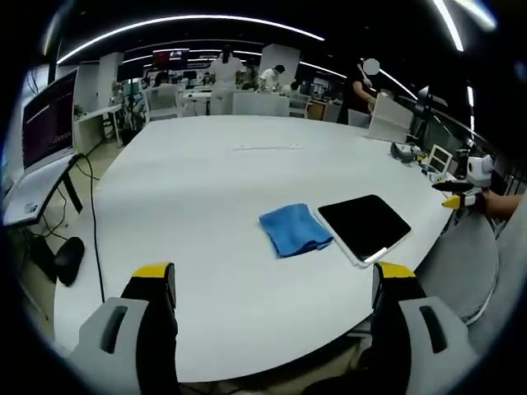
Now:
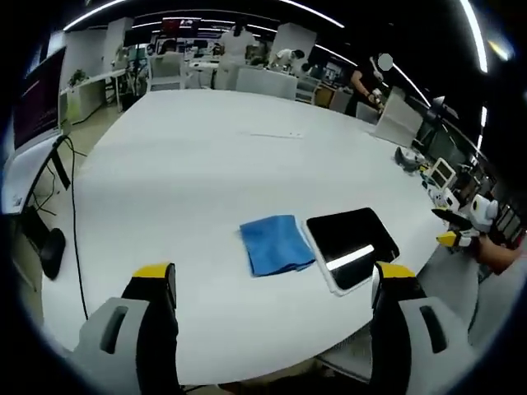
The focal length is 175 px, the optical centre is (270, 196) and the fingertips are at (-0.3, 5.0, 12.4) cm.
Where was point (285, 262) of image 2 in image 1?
[305, 241]
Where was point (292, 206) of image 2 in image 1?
[303, 199]
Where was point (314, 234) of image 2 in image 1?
[327, 220]
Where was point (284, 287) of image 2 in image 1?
[307, 266]
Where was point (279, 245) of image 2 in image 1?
[296, 229]
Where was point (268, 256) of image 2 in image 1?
[288, 239]
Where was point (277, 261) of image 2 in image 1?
[298, 241]
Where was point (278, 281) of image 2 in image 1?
[301, 261]
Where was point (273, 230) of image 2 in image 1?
[289, 218]
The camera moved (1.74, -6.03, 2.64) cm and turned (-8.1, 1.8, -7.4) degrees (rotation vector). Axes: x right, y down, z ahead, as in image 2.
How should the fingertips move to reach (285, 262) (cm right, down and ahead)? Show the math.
Match in image 1: (305, 241)
Lens distortion: small
Without the rotation = (305, 241) rotated by (8.1, -1.8, 7.4) degrees = (294, 219)
Disparity in y = 219 − 262 = -43 px
Pixels from centre = 219 − 196 = 23 px
Depth = (focal length × move down − pixels from centre × move ahead) ÷ disparity = (175 × (-6.03) − 23 × 2.64) ÷ (-43) = (-1055.25 − 60.72) ÷ (-43) = -1115.97 ÷ (-43) = 26.0 cm
Right of the camera ≈ 2.4 cm
Down from the camera ≈ 10.3 cm
From the fingertips = (right, down, depth) − fingertips = (2.4, 10.3, 26.0) − (-0.3, 5.0, 12.4) = (2.7, 5.3, 13.6) cm
If I closed now, would that point be between the fingertips? no
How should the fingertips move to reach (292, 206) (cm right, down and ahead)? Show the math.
Match in image 1: (303, 199)
Lens distortion: small
Without the rotation = (303, 199) rotated by (8.1, -1.8, 7.4) degrees = (298, 178)
Disparity in y = 178 − 206 = -28 px
Pixels from centre = 178 − 196 = -18 px
Depth = (focal length × move down − pixels from centre × move ahead) ÷ disparity = (175 × (-6.03) − (-18) × 2.64) ÷ (-28) = (-1055.25 − (-47.52)) ÷ (-28) = -1007.73 ÷ (-28) = 36.0 cm
Right of the camera ≈ 4.7 cm
Down from the camera ≈ 2.2 cm
From the fingertips = (right, down, depth) − fingertips = (4.7, 2.2, 36.0) − (-0.3, 5.0, 12.4) = (5.0, -2.8, 23.6) cm
If I closed now, would that point be between the fingertips? no
